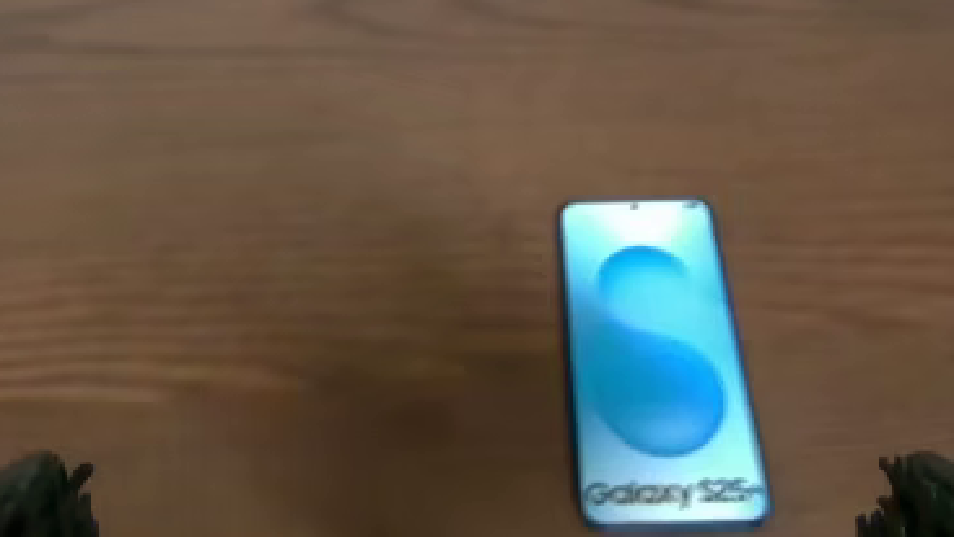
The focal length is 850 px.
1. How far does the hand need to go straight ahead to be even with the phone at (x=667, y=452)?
~191 millimetres
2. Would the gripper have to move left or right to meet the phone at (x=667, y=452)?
right
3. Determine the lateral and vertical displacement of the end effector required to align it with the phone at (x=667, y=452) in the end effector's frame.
80 millimetres to the right and 166 millimetres down
